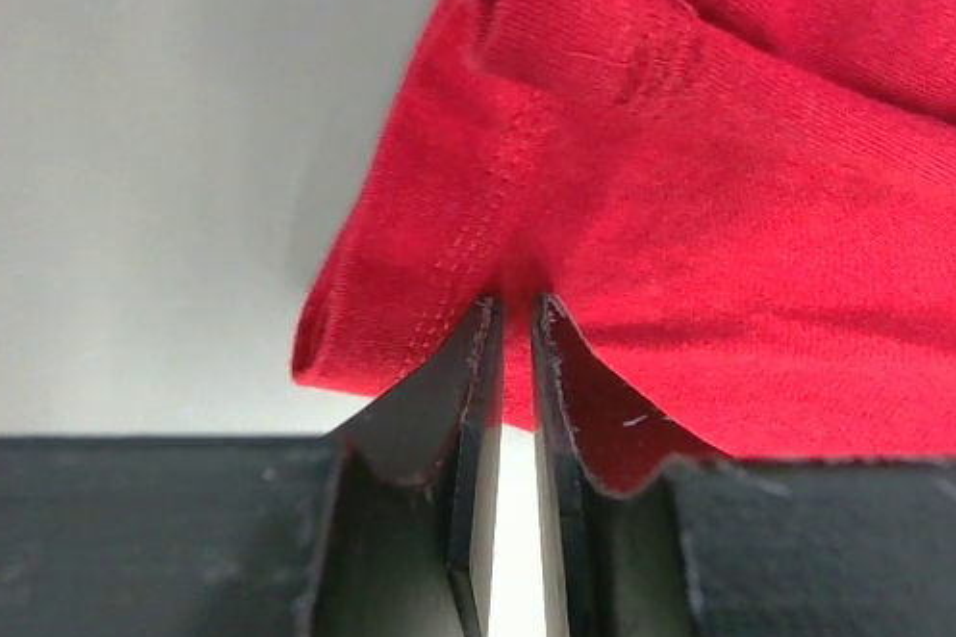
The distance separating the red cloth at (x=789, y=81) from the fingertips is 7.1 centimeters.
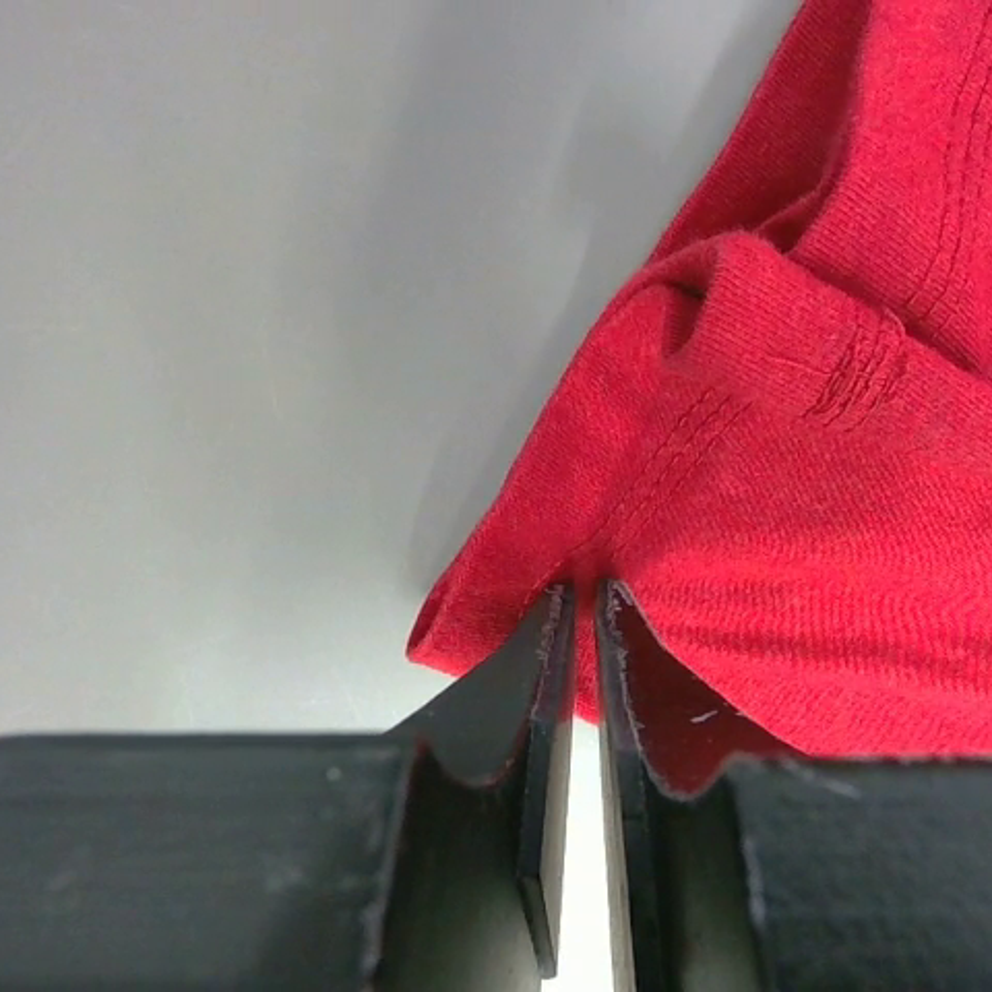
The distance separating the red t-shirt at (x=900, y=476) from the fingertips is 6.0 centimeters.
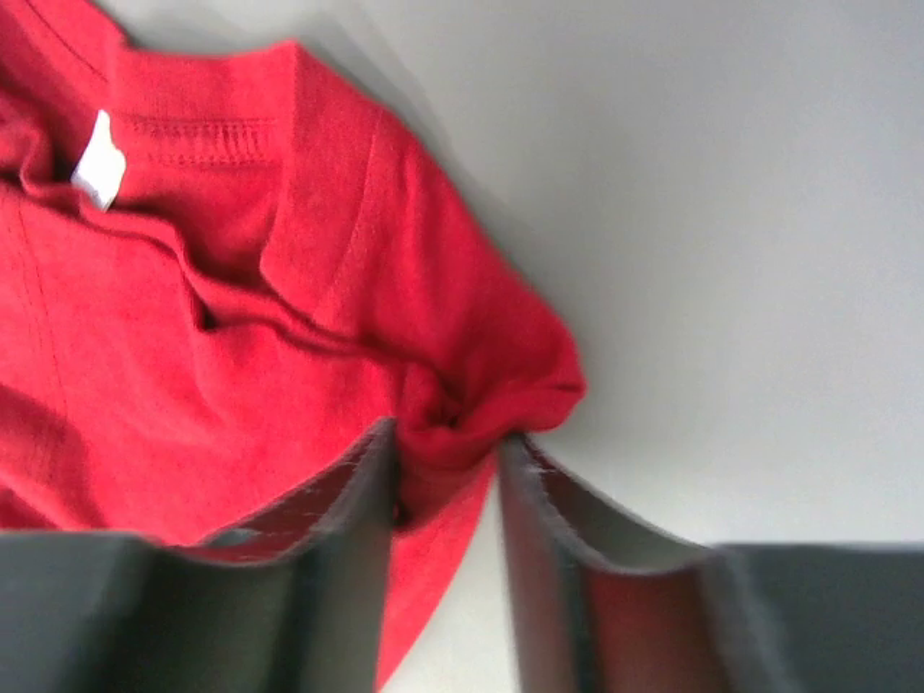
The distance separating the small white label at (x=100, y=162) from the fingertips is 12.1 centimeters.
